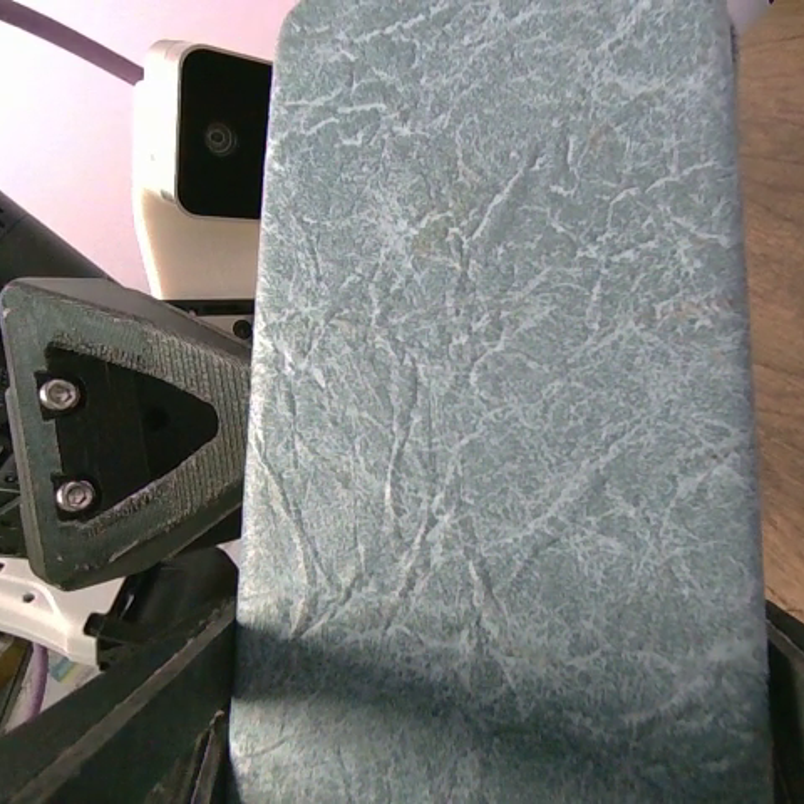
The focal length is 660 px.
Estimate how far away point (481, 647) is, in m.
0.08
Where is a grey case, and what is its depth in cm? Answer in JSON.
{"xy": [503, 603], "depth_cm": 7.6}
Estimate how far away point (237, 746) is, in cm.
7.9
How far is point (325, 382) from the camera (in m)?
0.08
